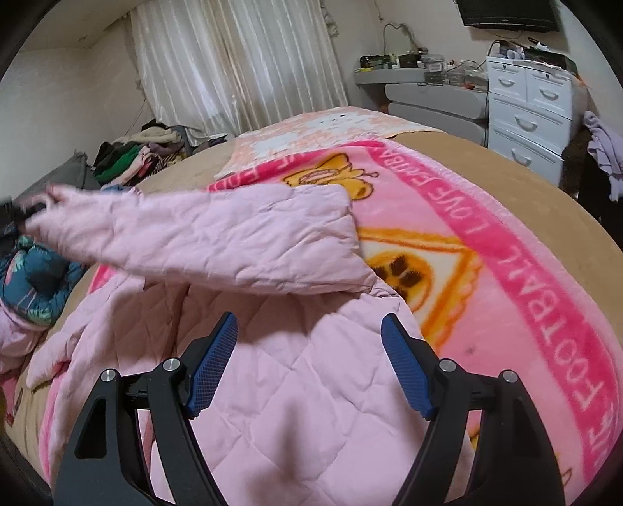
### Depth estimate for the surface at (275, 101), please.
86.1 in

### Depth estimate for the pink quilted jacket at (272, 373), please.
7.1 in

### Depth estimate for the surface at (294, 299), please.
9.4 in

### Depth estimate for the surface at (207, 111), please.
82.7 in

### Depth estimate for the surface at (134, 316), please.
11.3 in

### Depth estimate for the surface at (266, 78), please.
78.7 in

